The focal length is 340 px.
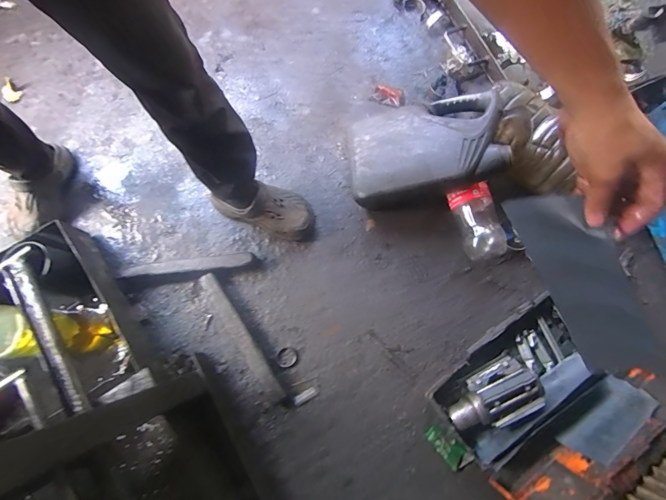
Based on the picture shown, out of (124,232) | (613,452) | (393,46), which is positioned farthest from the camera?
(393,46)

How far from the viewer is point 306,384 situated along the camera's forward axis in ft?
2.514

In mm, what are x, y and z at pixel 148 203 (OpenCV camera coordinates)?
(-479, -121, 889)

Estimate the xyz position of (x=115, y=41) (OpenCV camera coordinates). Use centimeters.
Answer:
(-27.5, -26.4, 43.4)

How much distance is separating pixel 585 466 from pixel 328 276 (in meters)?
0.585

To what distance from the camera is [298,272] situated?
2.767ft

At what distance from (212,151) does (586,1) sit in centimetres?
56.7

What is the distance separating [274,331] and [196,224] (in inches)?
13.32

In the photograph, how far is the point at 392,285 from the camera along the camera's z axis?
0.818 m

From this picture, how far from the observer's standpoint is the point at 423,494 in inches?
27.80

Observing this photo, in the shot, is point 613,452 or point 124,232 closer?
point 613,452

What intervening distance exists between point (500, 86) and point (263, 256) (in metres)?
0.682

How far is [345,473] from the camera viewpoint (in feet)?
2.320

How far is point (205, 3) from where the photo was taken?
41.32 inches

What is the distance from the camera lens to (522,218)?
0.415 metres

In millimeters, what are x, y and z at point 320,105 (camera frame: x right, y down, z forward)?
(-36, -403, 960)

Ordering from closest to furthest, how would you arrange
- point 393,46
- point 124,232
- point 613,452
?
point 613,452 < point 124,232 < point 393,46

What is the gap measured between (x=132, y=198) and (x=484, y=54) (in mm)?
1020

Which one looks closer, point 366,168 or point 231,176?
point 231,176

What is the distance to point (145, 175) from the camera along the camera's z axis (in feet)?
3.008

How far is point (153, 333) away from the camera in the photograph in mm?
796

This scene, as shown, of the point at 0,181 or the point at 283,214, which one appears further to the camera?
the point at 0,181

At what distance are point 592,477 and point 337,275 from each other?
0.578 meters
